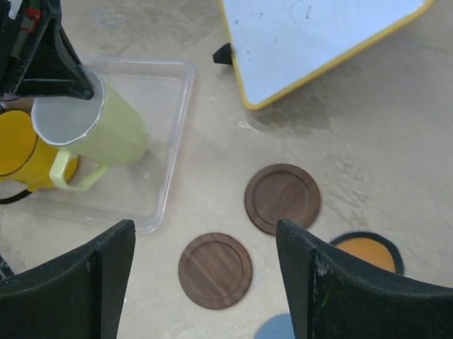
- How far is the coaster at (215, 268) beyond where the jaws currently end, along the gripper axis, in centimeters? Use a full sentence.
- Along the gripper's pointing direction, the coaster at (215, 268) lies ahead of the fingertips by 8.0 centimetres.
- side-to-side offset of the coaster at (215, 268) from fingertips
Report lengths in centimeters. Use a full sentence.
- For the fingers to line up with the coaster at (215, 268), the hand should shift 1.1 centimetres right.
- how far to the pale yellow-green cup at (100, 129) from the fingertips
Report lengths in centimeters. Use a full sentence.
- The straight-line distance between the gripper tips and the pale yellow-green cup at (100, 129) is 18.4 centimetres.
